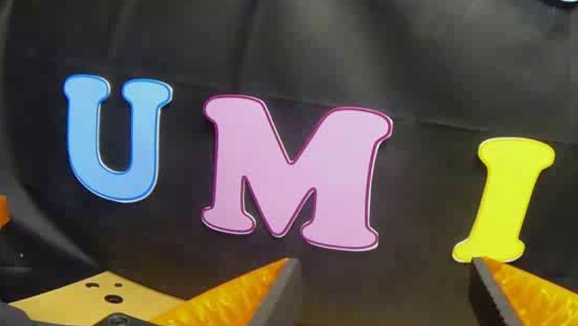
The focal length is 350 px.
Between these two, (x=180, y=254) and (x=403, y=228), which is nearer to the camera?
(x=403, y=228)

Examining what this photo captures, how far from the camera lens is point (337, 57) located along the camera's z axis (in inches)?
23.08

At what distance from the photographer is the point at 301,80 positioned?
0.603 meters

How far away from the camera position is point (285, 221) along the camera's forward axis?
64.8cm

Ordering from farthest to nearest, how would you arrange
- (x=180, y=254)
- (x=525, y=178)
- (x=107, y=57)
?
(x=180, y=254)
(x=107, y=57)
(x=525, y=178)

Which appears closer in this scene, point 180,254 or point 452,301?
point 452,301

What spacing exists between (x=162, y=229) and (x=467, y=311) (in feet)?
2.370

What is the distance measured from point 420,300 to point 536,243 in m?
0.291

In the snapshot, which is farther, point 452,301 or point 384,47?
point 452,301

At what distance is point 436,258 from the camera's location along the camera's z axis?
0.620 meters

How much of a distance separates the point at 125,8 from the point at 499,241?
0.976m

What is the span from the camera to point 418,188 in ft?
1.947

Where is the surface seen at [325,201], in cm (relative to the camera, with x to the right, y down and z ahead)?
(6.6, 8.1, 62.3)

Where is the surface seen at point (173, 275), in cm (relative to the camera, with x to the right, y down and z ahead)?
(-29.7, 31.4, 76.3)

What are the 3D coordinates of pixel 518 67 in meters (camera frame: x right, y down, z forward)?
(0.438, -0.205, 0.521)

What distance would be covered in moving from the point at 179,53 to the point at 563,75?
0.806 metres

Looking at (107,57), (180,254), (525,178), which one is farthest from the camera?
(180,254)

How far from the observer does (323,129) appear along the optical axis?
59.8cm

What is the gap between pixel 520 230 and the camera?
56.8 cm

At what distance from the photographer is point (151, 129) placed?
0.662 meters

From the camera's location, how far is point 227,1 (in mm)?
618

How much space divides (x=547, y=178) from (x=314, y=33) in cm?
57.6

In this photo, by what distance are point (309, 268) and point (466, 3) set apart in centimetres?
69.1
